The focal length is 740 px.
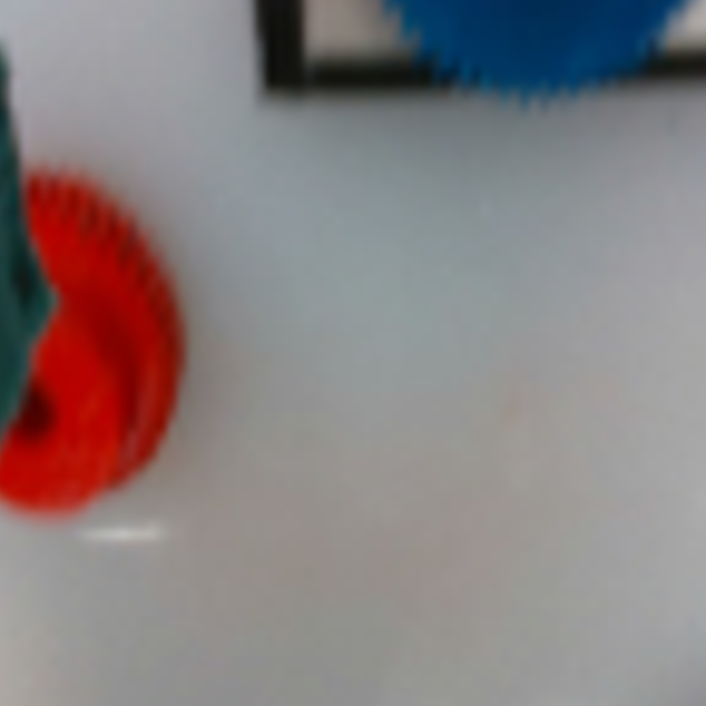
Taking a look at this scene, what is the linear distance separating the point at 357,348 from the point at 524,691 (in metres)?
0.184

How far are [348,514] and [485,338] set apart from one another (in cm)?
9.0

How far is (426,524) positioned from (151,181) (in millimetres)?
172

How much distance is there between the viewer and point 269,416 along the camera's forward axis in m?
0.284

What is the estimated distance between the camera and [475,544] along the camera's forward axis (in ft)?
0.988

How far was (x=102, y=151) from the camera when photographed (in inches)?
10.00

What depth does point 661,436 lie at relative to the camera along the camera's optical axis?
11.41 inches

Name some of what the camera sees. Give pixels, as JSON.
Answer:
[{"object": "red gear", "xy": [93, 348]}]

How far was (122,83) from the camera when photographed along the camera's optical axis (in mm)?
245

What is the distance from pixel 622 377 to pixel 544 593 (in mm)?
99

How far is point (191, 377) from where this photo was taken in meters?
0.279

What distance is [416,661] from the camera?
1.048 feet

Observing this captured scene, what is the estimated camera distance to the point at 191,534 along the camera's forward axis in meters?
0.297

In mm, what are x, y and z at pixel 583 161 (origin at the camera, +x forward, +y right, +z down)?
(254, 83, -69)

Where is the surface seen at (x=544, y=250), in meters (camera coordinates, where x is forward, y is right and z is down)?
(0.267, 0.071, -0.038)
